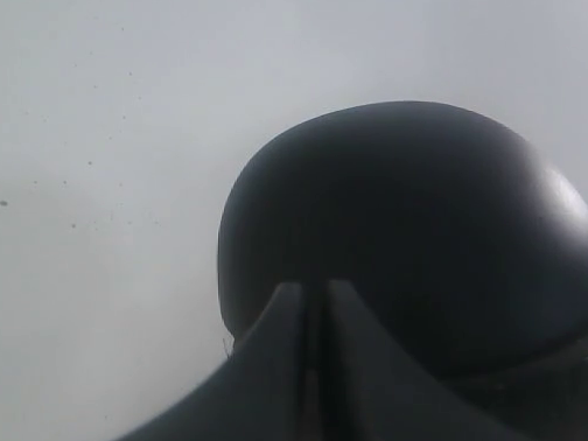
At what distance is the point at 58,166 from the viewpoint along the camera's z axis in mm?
579

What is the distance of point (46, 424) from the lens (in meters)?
0.635

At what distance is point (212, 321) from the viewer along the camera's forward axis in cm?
69.9

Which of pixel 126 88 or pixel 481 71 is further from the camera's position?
pixel 481 71

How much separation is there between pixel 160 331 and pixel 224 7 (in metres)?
0.369

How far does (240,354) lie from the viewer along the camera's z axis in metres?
0.086

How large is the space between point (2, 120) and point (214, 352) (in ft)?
1.139

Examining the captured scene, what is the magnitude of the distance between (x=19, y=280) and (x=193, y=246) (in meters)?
0.176

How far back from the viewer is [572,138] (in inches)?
37.37

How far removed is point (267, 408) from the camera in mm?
70

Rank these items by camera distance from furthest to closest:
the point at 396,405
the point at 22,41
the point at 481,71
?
the point at 481,71 > the point at 22,41 > the point at 396,405

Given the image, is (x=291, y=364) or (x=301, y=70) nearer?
(x=291, y=364)

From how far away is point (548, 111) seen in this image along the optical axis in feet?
2.975

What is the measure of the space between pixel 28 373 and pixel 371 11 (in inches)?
22.21

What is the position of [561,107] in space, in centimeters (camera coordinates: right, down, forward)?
(43.7, -18.4, 91.9)

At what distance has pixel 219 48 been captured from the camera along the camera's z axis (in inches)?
24.62

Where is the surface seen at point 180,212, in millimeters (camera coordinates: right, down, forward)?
(-127, -9, 647)

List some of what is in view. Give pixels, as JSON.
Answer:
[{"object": "black helmet", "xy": [414, 218]}]
